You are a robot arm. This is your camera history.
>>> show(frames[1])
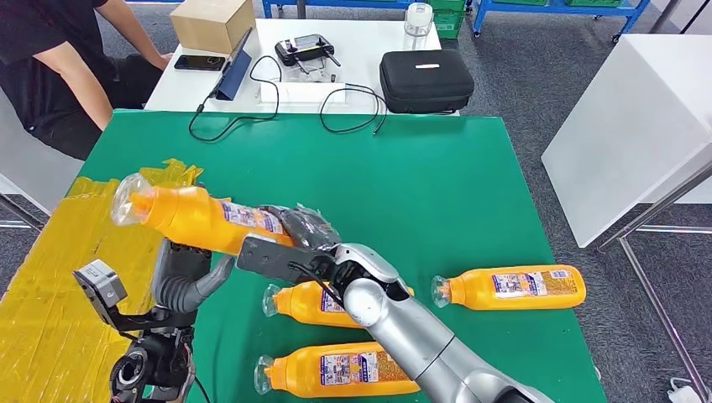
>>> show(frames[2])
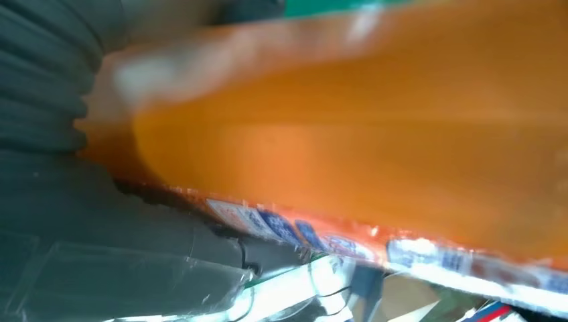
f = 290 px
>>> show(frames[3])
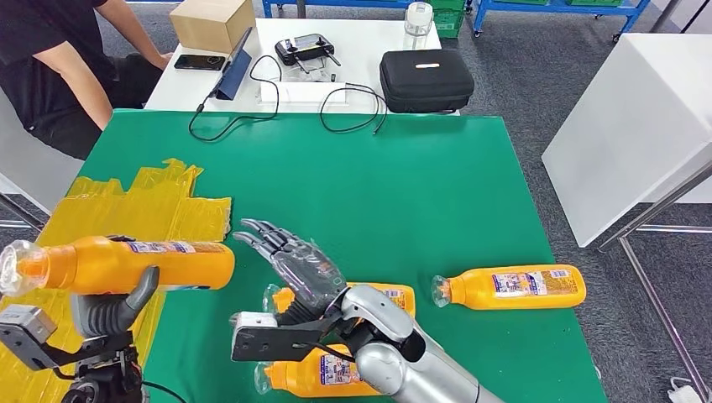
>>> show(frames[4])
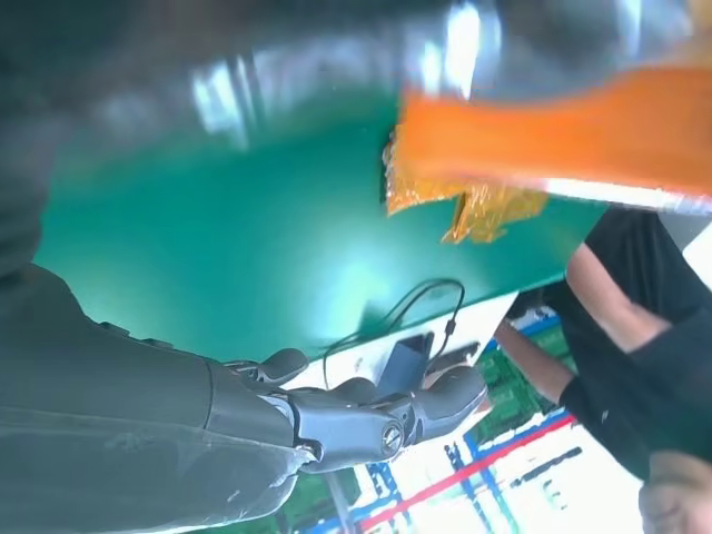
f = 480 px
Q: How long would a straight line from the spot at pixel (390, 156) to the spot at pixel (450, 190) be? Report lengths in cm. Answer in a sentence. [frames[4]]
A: I'd say 11.2 cm.
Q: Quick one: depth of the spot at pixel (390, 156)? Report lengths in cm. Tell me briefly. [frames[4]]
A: Looks like 46.6 cm.
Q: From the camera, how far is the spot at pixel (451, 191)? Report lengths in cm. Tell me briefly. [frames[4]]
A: 54.9 cm or so.
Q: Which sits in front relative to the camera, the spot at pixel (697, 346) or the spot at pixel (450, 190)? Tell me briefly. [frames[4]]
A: Closer: the spot at pixel (450, 190)
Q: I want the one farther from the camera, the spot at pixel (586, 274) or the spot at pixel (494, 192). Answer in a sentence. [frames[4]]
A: The spot at pixel (586, 274) is the farther one.
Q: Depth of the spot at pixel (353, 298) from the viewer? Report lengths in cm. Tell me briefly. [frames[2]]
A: Close to 80.9 cm.
